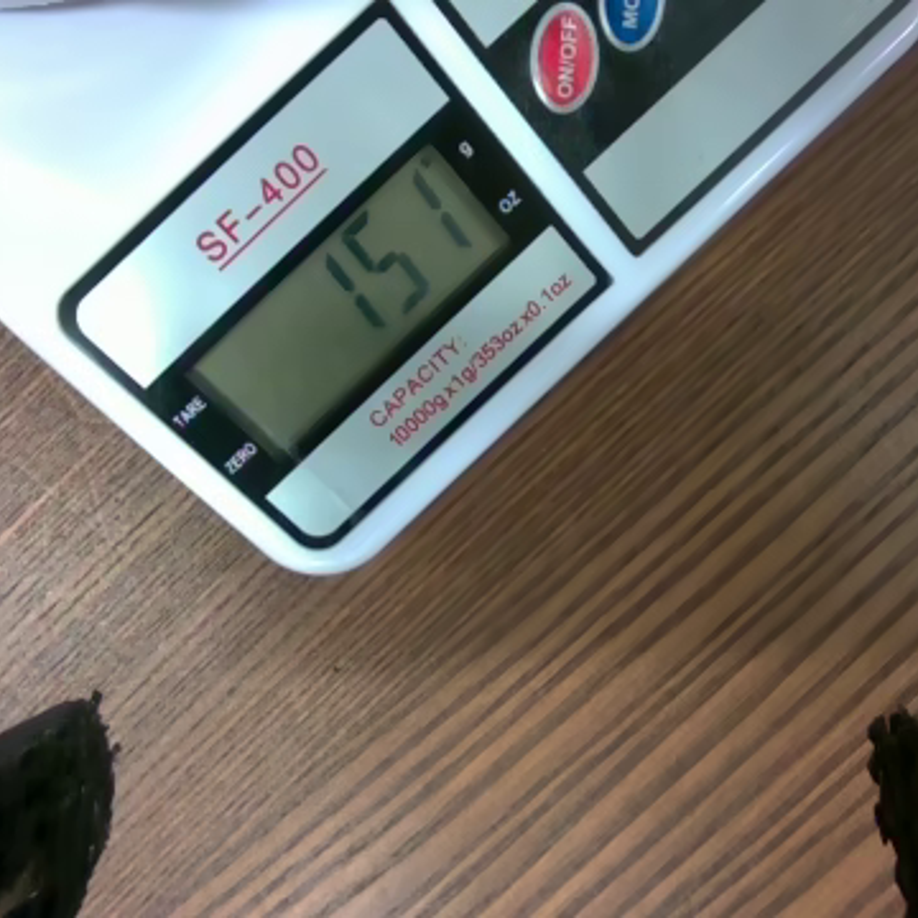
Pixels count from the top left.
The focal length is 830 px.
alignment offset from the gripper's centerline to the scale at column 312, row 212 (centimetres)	3.0 to the left, then 5.1 up
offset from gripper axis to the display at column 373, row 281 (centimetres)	2.2 to the left, then 4.0 up
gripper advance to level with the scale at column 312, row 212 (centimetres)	5.8
